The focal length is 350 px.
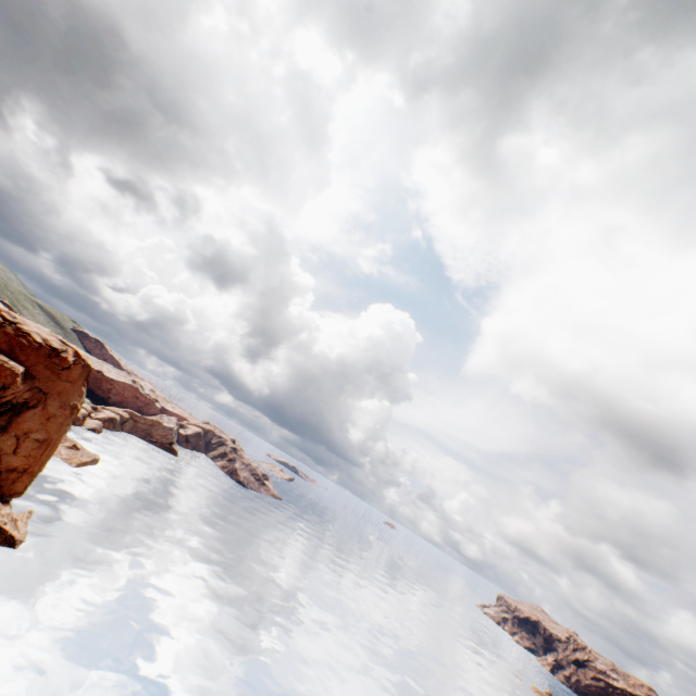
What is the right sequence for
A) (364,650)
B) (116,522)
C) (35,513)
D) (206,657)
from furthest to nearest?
(364,650)
(116,522)
(35,513)
(206,657)

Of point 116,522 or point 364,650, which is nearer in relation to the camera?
point 116,522

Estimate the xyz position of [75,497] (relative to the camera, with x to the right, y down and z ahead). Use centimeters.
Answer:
(-4257, 2336, 5438)

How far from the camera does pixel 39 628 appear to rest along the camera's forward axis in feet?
99.4

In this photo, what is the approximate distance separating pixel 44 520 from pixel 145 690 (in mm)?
26776

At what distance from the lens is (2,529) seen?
36812 mm

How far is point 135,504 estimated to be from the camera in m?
64.3

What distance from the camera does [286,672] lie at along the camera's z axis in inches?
1713

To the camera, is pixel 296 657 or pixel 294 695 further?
pixel 296 657

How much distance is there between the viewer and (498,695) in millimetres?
77562

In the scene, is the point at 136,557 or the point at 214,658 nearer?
the point at 214,658

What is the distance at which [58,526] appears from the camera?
148 feet

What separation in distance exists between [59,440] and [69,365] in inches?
422

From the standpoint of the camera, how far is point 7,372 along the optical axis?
132ft

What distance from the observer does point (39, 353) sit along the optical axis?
4459 cm

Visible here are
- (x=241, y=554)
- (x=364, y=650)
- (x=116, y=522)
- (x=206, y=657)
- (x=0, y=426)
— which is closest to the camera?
(x=206, y=657)

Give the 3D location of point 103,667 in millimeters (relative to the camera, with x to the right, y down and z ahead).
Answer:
(-21222, 27745, 30250)

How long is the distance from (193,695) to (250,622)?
17899 millimetres

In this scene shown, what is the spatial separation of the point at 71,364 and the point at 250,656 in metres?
45.2

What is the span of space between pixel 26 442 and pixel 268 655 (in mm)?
41197

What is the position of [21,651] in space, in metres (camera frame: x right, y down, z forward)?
(-25.84, 24.03, 27.52)

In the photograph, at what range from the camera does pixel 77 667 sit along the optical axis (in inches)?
1140

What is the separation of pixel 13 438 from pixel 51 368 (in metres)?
9.34
